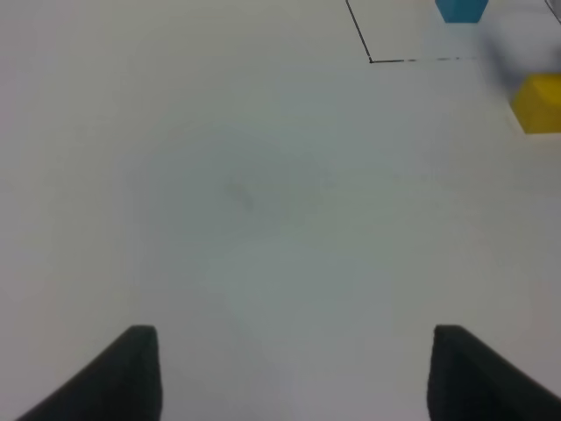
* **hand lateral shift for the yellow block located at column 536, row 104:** Right 0.218 meters
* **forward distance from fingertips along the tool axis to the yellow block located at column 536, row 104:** 0.364 meters
